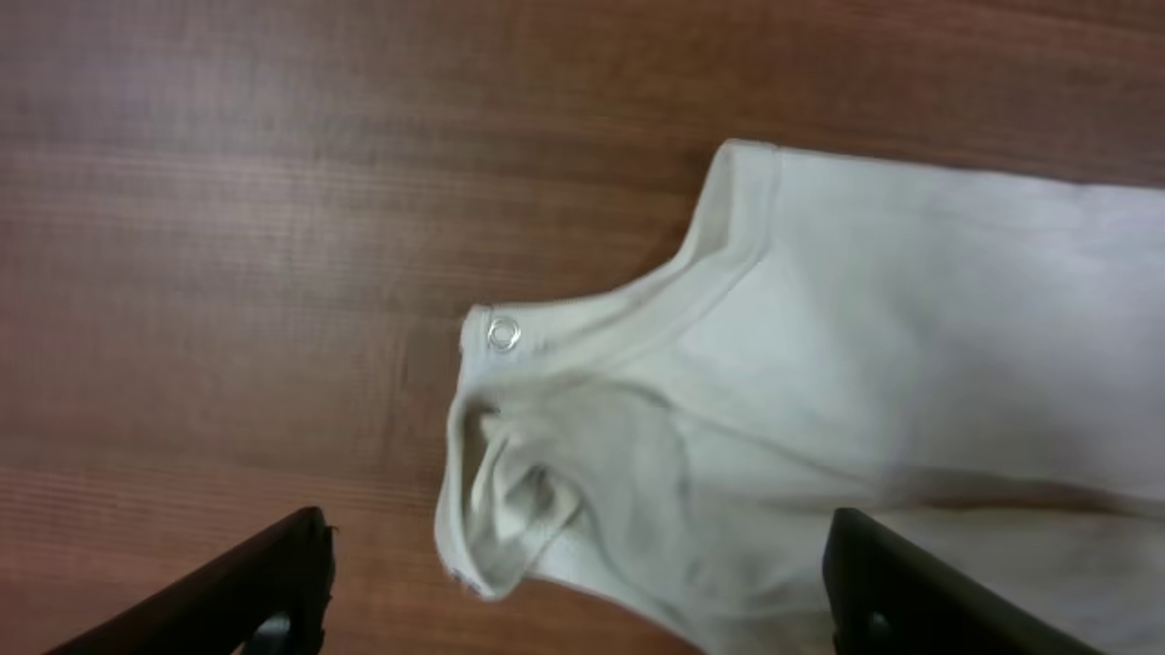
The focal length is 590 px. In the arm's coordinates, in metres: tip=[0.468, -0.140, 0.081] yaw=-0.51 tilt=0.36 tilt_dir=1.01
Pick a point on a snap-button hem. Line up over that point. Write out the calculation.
Snap-button hem: pixel (501, 335)
Spot straight below the gripper: (575, 407)
Offset right in the picture ≈ -0.023 m
Offset up in the picture ≈ 0.023 m
Picture right, in the arm's axes = (cos(yaw), sin(yaw)) = (cos(-0.51), sin(-0.51)) = (0.873, -0.488)
Picture up, in the arm's axes = (-sin(yaw), cos(yaw)) = (0.488, 0.873)
Move = offset right × picture right + offset up × picture up = -0.023 × (0.873, -0.488) + 0.023 × (0.488, 0.873) = (-0.009, 0.031) m
New position = tip + move = (0.468, -0.140) + (-0.009, 0.031) = (0.459, -0.109) m
Distance to move = √((-0.009)² + 0.031²) = 0.032 m
Already lined up (within 0.02 m)? 0.032 ≥ 0.02, so no
